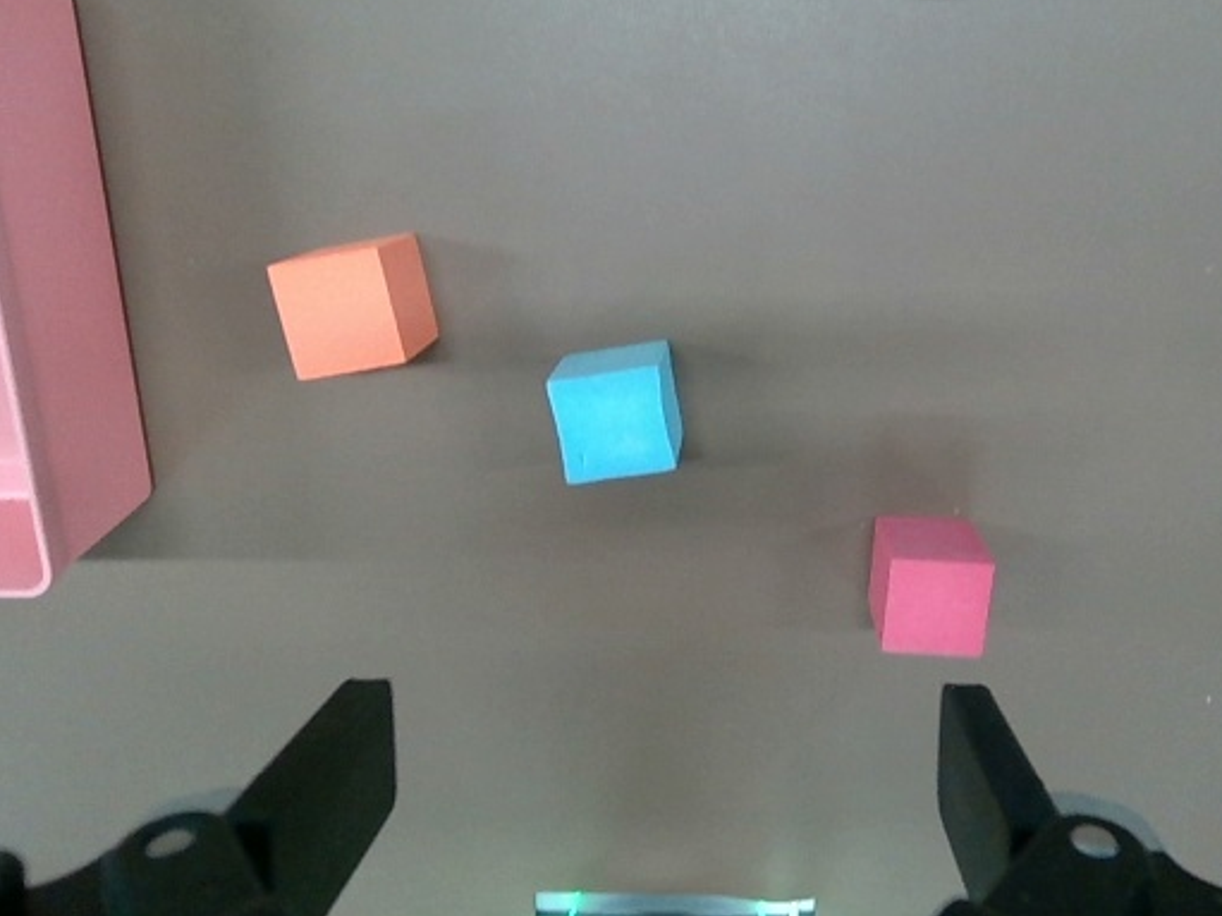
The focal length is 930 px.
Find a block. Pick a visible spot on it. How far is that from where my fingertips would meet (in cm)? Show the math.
Where the fingertips would meet: pixel (671, 705), depth ≈ 16.4 cm
Block: pixel (613, 398), depth ≈ 48.4 cm
Forward = object depth - fingertip depth = 48.4 - 16.4 = 32.0 cm
Right of the fingertips ≈ -5.0 cm
Down from the fingertips ≈ -4.0 cm
Straight-line distance = √(forward² + right² + down²) = √(32.0² + (-5.0)² + (-4.0)²) = 32.6 cm
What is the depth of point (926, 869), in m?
0.639
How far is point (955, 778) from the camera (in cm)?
14.1
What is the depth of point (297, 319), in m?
0.477
